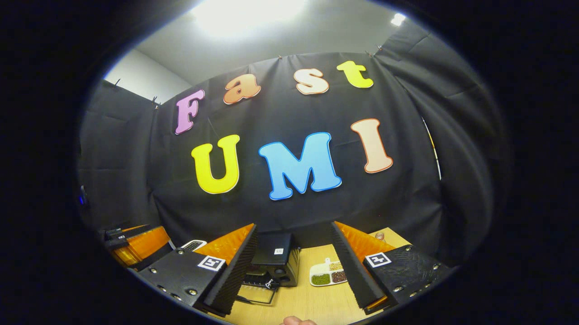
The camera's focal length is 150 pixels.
| pixel (187, 123) distance from lens | 69.0 cm |
| depth at pixel (348, 202) | 61.8 cm |
| pixel (302, 75) → pixel (348, 202) length | 81.6 cm |
